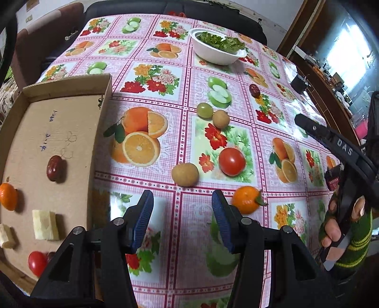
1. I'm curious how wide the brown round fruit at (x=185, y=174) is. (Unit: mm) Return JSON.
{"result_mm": 30}
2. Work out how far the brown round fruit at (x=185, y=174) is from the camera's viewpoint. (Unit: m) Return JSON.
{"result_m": 0.149}
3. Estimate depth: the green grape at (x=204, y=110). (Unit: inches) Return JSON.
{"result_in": 7.9}
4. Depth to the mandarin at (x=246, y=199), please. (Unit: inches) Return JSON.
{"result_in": 5.5}
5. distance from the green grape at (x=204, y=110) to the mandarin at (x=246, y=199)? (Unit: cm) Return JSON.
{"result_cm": 13.1}
